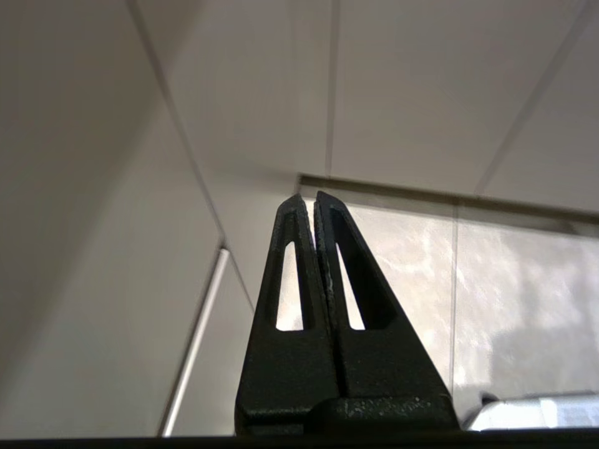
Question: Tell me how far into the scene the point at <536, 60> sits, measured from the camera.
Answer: 60.4 centimetres.

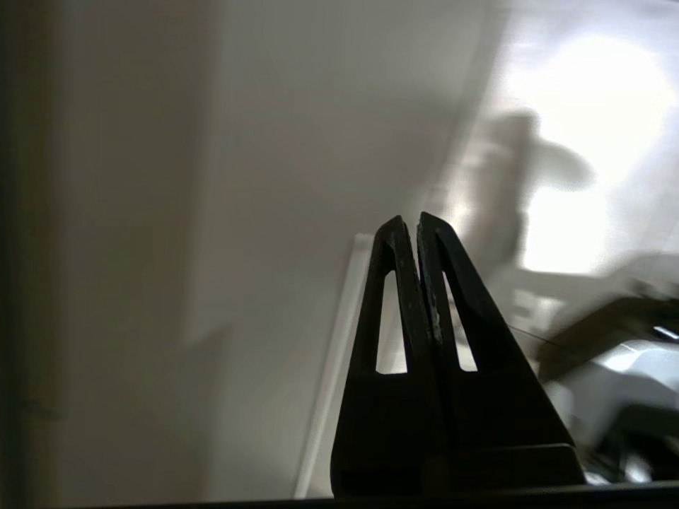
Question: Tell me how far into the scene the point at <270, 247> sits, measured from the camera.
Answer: 32.0 centimetres.

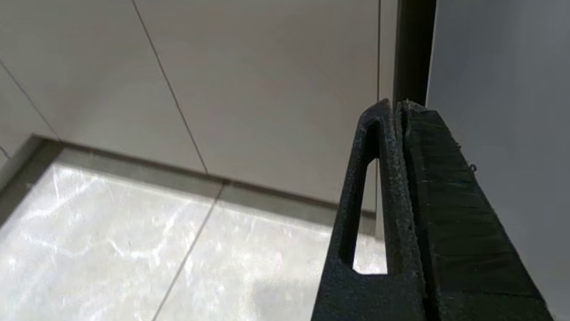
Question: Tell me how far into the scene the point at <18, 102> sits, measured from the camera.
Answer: 97.4 centimetres.

